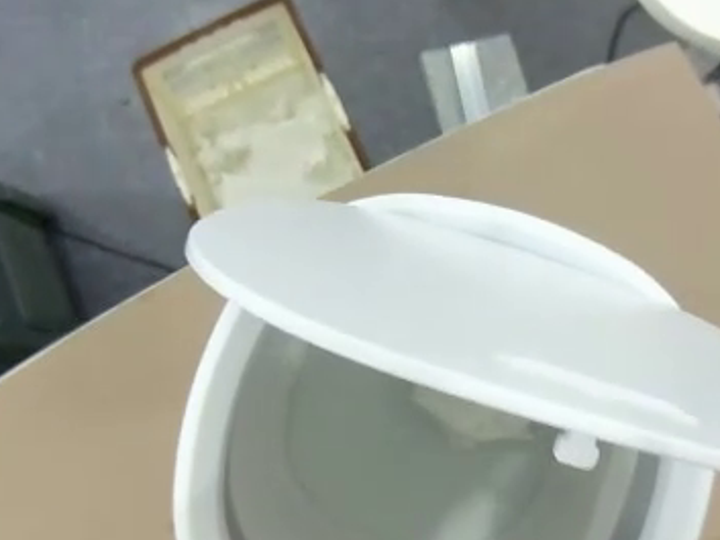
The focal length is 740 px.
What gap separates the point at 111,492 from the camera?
0.31 metres

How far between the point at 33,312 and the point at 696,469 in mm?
975

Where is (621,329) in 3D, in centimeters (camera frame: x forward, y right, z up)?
(11.9, 4.4, -0.9)

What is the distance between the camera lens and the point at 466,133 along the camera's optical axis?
0.32m

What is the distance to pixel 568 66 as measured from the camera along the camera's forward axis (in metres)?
1.22

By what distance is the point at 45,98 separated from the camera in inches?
49.48

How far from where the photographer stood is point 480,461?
280 mm

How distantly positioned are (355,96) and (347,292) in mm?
1172

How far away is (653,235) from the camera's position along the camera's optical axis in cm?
31.0

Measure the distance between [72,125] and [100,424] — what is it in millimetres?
1068

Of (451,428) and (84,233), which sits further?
(84,233)

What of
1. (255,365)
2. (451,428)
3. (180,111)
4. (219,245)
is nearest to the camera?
(219,245)

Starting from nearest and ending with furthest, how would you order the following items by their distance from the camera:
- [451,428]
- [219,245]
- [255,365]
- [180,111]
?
[219,245] → [255,365] → [451,428] → [180,111]

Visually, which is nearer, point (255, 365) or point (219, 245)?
point (219, 245)

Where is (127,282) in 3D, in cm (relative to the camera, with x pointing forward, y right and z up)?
(121.2, -39.1, -1.3)

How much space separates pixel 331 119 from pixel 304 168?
83 mm

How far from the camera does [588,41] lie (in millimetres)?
1226

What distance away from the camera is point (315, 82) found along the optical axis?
1061mm

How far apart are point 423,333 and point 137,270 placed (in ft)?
3.90

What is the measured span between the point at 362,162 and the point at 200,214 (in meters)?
0.24

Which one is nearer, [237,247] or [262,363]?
[237,247]

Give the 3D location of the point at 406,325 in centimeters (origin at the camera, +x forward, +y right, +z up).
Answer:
(8.7, 0.5, -0.6)

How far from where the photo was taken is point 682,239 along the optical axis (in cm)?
30.9
